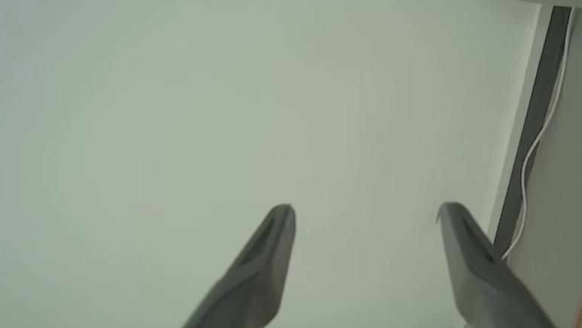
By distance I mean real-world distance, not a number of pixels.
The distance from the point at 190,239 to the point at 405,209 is 0.42 m.
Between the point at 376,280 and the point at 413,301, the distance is 0.12 m.
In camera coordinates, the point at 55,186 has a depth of 0.68 m.
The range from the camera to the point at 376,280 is 0.81 m.
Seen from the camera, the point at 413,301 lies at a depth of 0.84 m.
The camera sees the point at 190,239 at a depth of 0.74 m.
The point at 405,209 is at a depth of 0.73 m.
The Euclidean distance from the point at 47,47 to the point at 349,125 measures 0.45 m.
